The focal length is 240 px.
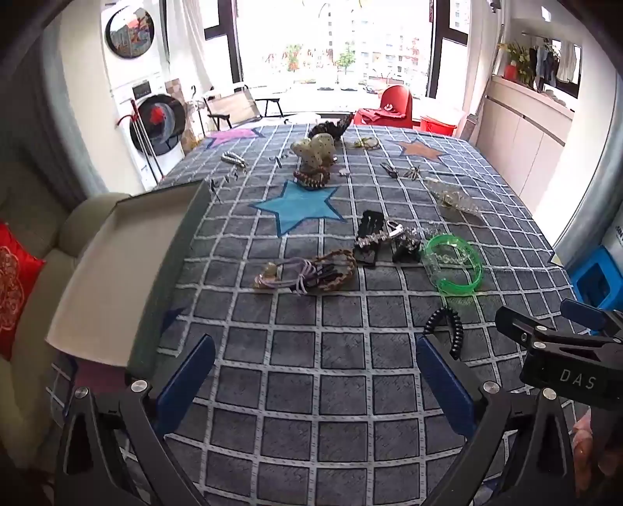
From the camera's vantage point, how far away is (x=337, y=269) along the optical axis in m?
0.250

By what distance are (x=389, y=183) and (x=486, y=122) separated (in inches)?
79.99

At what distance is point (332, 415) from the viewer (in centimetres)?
15.9

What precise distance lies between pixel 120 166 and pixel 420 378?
4.521ft

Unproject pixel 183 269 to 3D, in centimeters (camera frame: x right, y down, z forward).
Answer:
(-15.6, 0.4, 25.7)

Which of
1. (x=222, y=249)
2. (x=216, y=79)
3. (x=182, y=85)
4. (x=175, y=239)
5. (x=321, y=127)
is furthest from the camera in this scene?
(x=216, y=79)

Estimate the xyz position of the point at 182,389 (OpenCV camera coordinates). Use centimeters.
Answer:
(-5.1, 4.8, 7.4)

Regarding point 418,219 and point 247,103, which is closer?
point 418,219

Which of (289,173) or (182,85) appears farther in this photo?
(182,85)

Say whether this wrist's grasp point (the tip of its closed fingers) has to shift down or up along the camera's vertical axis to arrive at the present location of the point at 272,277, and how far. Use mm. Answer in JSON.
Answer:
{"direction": "up", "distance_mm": 23}

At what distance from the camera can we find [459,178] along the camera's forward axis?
0.379m

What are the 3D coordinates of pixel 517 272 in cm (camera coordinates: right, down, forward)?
(27.1, 0.8, 23.7)

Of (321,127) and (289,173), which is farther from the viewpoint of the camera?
(321,127)

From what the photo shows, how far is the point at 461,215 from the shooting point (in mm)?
313

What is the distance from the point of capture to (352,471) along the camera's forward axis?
0.418ft

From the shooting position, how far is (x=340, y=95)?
179.3cm

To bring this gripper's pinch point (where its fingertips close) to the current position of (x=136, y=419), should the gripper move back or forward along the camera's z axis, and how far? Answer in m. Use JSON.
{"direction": "back", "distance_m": 0.085}

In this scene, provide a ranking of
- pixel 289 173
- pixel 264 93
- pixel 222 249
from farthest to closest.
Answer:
pixel 264 93 → pixel 289 173 → pixel 222 249

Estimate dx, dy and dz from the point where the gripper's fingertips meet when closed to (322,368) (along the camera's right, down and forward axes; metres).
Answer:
(0.007, 0.049, 0.055)

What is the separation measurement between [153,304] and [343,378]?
0.616 feet

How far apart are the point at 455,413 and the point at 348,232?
24.2cm

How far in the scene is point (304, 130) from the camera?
0.544m

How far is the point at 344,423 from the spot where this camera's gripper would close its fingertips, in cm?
9.1

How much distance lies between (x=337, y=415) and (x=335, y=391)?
0.065 feet

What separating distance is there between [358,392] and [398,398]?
0.033m

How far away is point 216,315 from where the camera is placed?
0.219 m

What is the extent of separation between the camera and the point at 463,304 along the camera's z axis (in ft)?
0.706
